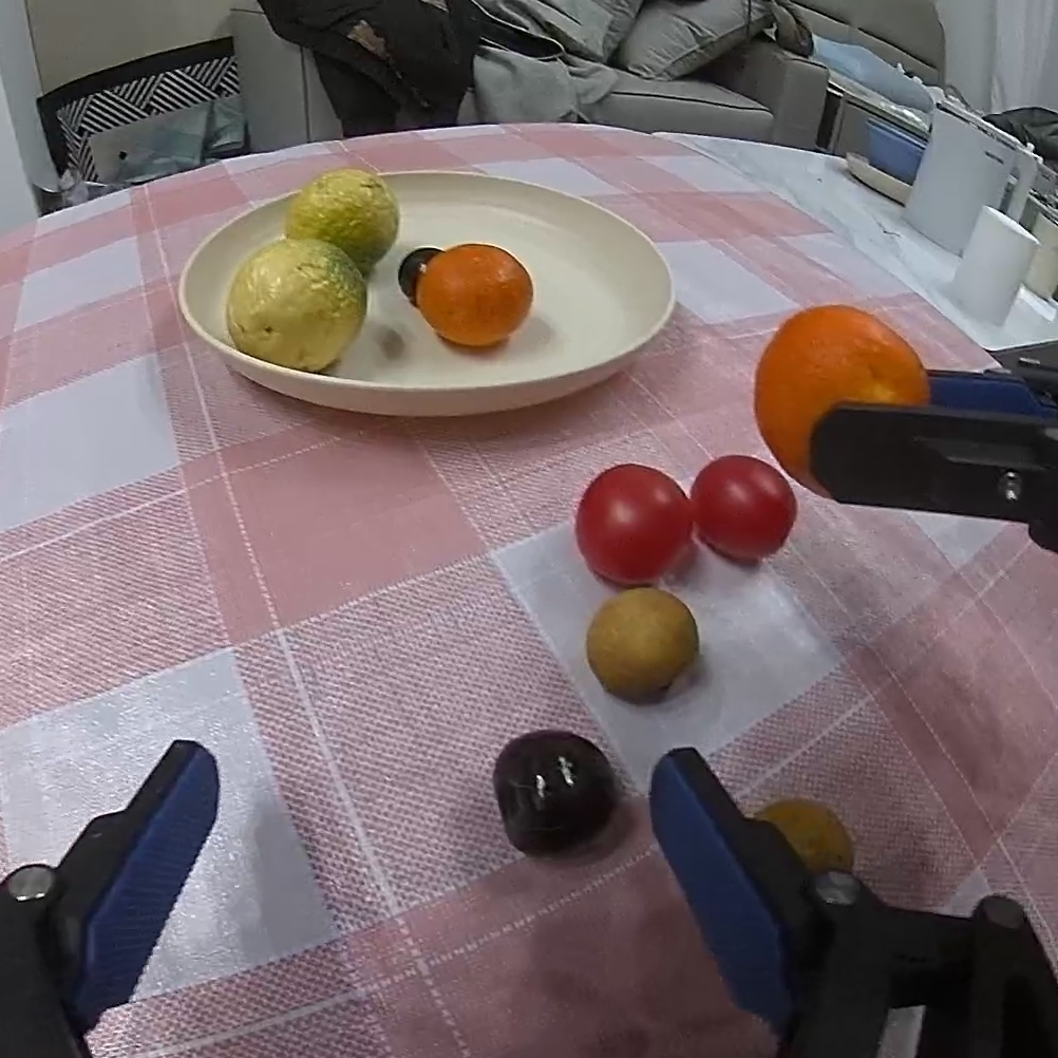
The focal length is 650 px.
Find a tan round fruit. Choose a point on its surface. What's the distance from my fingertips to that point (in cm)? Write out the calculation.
Where the fingertips would meet: pixel (431, 746), depth ~ 13.1 cm
Tan round fruit: pixel (643, 642), depth ~ 14.3 cm
Ahead = object depth - fingertip depth = 14.3 - 13.1 = 1.2 cm
Right of the fingertips ~ 4.8 cm
Down from the fingertips ~ -2.0 cm
Total distance = sqrt(ahead**2 + right**2 + down**2) = sqrt(1.2**2 + 4.8**2 + (-2.0)**2) = 5.3 cm
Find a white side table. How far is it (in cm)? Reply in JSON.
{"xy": [928, 277], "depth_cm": 57.3}
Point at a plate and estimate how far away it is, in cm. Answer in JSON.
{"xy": [588, 272], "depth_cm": 27.3}
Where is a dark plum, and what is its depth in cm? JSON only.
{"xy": [556, 792], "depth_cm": 12.1}
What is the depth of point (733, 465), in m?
0.167
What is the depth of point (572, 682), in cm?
16.2
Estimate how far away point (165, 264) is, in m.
0.303
